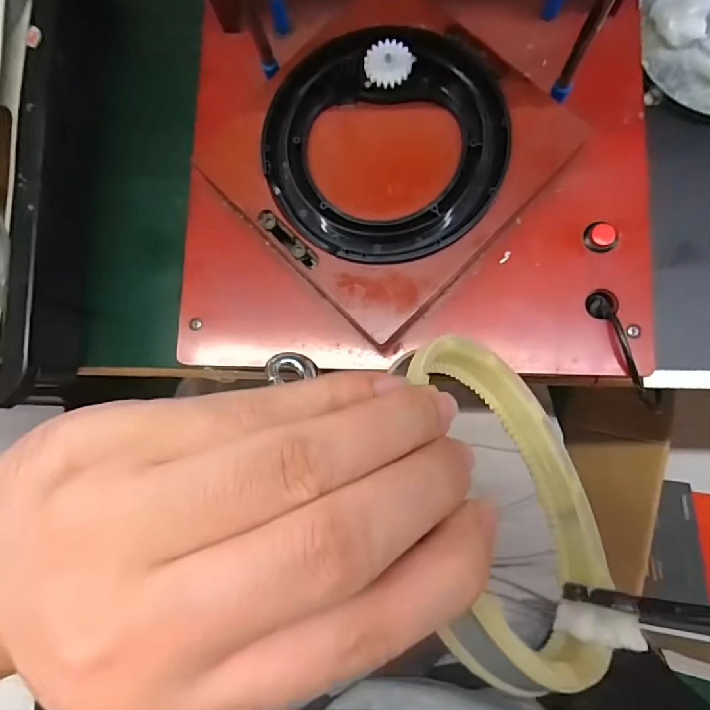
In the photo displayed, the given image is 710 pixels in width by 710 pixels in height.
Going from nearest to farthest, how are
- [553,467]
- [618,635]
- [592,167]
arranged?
1. [618,635]
2. [553,467]
3. [592,167]

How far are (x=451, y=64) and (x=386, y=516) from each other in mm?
256

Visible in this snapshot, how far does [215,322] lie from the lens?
0.298 meters

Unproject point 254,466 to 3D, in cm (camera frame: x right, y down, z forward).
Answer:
(-2.2, 2.4, 10.4)

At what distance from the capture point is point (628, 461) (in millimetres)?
710

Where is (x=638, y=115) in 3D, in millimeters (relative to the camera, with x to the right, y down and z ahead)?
(170, -144, 287)

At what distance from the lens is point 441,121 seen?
262mm

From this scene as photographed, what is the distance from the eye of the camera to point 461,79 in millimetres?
261

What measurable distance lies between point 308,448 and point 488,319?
202 millimetres

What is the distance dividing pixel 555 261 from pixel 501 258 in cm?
3.1

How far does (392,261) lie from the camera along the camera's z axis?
0.257 meters

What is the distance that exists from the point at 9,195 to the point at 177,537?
0.984 feet

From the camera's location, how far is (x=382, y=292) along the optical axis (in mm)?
257

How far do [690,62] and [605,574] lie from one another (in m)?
0.342

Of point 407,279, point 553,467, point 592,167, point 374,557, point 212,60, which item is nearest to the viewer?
point 374,557

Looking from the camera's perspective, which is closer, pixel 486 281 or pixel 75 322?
pixel 486 281

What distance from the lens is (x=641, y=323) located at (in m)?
0.273

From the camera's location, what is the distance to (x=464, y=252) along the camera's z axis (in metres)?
0.258

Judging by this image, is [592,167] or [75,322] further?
[75,322]

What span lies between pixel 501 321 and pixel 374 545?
209mm

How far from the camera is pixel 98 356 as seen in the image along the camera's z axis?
355 millimetres

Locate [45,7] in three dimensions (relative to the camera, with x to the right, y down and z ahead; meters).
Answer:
(-0.194, -0.217, 0.299)

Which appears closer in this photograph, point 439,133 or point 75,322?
point 439,133
